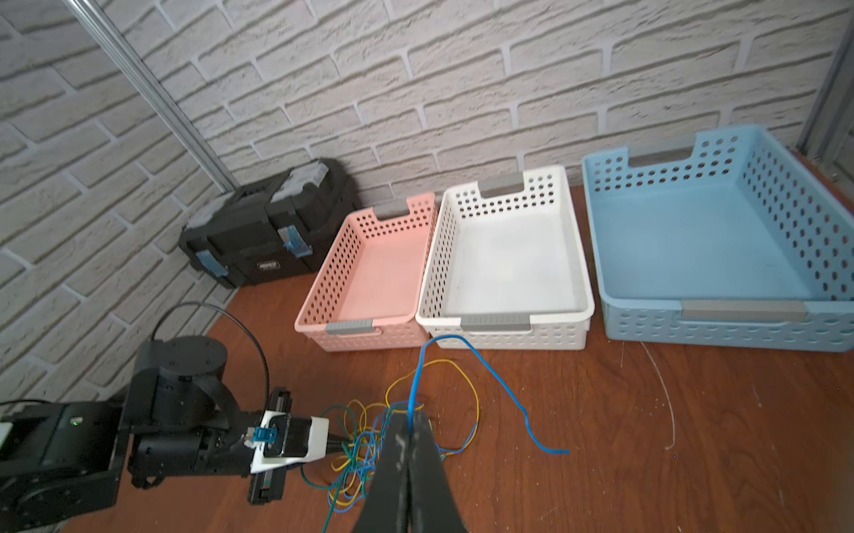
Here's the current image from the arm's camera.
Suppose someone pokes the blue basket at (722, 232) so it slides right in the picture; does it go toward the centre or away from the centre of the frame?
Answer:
Away from the centre.
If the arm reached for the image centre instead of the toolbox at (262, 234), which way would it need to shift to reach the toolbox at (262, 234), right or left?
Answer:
Left.
